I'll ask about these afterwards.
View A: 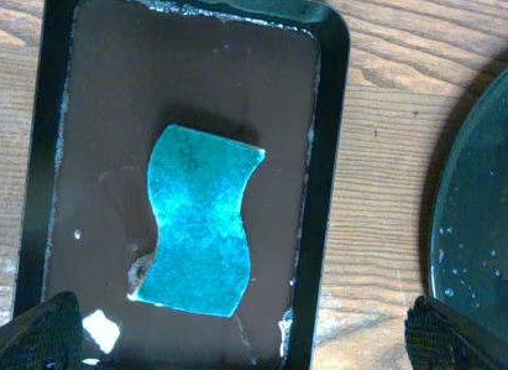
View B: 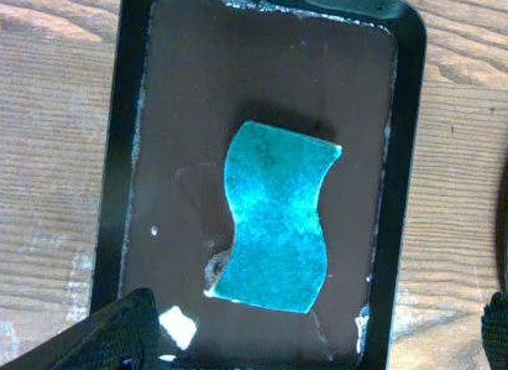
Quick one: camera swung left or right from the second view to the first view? right
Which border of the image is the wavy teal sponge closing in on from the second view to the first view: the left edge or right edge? left edge
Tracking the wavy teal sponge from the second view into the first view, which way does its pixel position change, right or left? left
